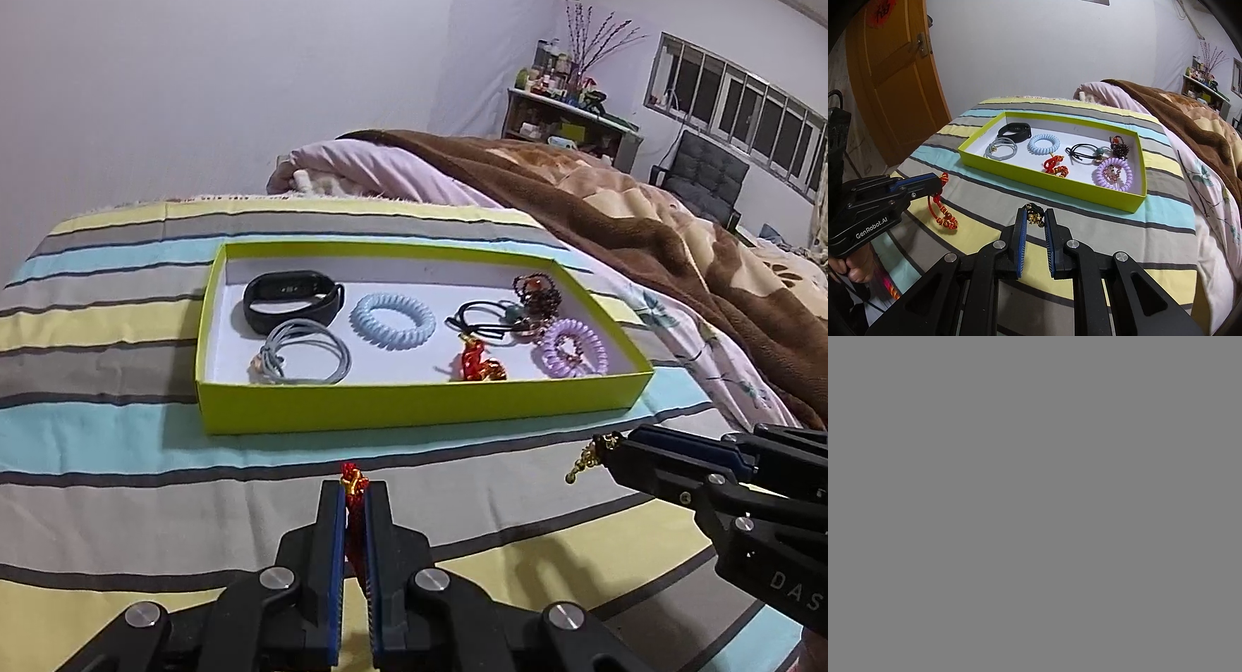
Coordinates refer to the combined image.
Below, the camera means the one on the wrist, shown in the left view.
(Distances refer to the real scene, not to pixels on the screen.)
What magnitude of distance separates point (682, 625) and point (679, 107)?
279.4cm

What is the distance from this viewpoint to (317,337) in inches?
10.39

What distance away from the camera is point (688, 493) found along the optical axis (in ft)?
0.42

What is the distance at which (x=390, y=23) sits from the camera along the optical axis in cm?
137.5

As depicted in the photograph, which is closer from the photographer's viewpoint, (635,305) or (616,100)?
(635,305)

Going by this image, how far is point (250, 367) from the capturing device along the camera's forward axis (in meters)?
0.23

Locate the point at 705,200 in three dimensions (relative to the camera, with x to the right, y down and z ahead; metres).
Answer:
(1.616, -0.775, 1.905)

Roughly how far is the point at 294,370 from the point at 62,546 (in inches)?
6.11

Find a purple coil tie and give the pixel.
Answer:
[572,347]

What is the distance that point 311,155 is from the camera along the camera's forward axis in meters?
0.72

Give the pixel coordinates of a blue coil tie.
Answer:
(392, 320)

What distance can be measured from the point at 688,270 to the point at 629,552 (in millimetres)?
683

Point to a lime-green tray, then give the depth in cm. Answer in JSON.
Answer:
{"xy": [419, 411], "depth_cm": 21.5}

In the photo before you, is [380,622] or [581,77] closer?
[380,622]

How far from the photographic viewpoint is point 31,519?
0.12 meters

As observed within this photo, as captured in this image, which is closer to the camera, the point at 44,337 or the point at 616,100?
the point at 44,337

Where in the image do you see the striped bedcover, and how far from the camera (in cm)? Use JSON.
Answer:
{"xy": [80, 453], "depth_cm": 15.8}

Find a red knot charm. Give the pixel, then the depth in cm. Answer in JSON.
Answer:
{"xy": [477, 367], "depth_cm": 25.3}

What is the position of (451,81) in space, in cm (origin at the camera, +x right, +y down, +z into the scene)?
(21.4, -121.6, 181.1)

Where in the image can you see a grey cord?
(302, 353)

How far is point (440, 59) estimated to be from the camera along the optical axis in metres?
1.68

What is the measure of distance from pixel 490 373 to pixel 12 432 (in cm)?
28.3

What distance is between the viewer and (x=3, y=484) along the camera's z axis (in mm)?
128
